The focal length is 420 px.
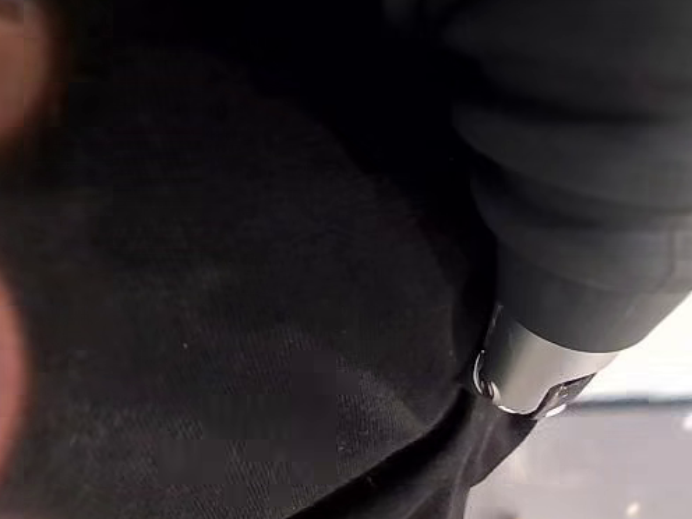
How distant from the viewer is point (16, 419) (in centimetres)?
7.3

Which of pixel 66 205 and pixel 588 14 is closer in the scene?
pixel 588 14

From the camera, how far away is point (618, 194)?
0.058 metres

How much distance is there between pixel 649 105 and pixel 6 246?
0.320 feet

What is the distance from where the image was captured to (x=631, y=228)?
6.2 cm

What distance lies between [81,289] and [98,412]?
0.068 feet

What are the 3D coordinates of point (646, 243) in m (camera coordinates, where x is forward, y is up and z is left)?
(0.063, 0.003, -0.048)

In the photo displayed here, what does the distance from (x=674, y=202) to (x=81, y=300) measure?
95 millimetres

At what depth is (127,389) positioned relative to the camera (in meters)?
0.075

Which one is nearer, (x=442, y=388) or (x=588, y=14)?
(x=588, y=14)

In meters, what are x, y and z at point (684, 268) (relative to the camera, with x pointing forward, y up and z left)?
(0.063, -0.001, -0.055)

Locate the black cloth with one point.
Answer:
[212,367]

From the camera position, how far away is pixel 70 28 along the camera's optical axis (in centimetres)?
8.0

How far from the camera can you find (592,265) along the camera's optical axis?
0.219 feet

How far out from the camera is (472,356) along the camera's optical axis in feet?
0.258

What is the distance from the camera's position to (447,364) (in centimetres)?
7.7

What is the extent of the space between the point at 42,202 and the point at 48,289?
0.047 ft
